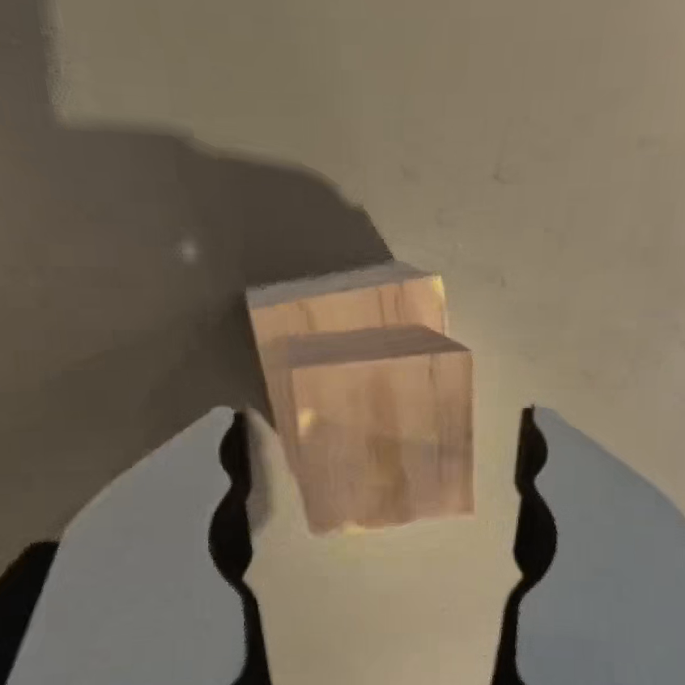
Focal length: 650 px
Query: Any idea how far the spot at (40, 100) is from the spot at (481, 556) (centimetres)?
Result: It's about 20.8 cm.
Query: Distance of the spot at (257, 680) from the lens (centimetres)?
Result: Depth: 6.7 cm.
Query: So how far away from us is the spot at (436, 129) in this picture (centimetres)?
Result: Looks like 21.8 cm.
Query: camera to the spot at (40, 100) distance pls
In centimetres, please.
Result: Roughly 20.1 cm.
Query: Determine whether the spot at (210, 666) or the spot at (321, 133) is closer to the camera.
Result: The spot at (210, 666), I think.
